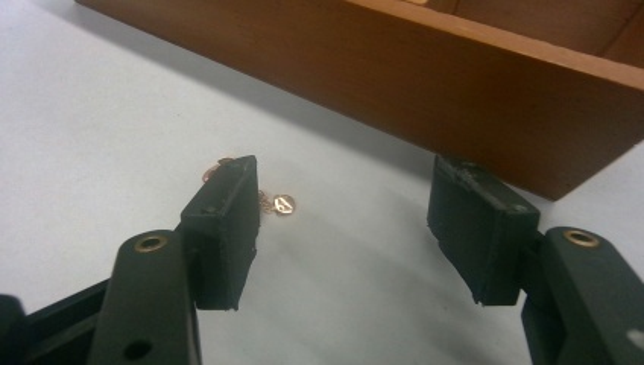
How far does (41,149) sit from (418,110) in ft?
0.50

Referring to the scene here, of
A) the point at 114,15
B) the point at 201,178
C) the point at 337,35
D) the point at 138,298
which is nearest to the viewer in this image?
the point at 138,298

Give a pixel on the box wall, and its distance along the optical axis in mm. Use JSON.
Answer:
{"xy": [456, 84], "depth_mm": 94}

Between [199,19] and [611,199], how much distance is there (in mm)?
168

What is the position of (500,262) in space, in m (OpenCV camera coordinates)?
(0.039, 0.018, 0.072)

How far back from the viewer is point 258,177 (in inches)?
4.94

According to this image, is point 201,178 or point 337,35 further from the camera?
point 201,178

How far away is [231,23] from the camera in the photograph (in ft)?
0.41

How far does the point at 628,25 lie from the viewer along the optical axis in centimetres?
11.1

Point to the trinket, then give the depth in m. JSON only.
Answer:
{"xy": [280, 204], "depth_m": 0.118}

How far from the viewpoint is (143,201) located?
0.405 ft

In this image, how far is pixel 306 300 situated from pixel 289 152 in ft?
0.18

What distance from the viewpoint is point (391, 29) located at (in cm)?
9.0

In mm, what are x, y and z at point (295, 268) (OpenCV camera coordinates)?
(-9, 28, 108)

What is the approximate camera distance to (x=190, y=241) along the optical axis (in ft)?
0.23

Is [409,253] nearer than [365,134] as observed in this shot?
Yes

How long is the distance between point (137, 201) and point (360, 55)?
3.79 inches

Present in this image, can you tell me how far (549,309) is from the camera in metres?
0.06

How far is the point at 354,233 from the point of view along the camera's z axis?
4.44 inches
